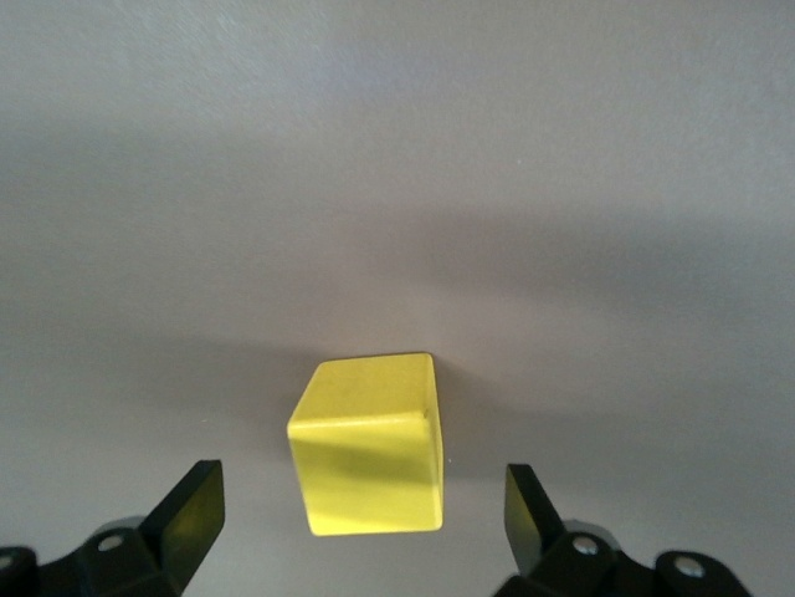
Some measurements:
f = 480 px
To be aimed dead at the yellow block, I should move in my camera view up.
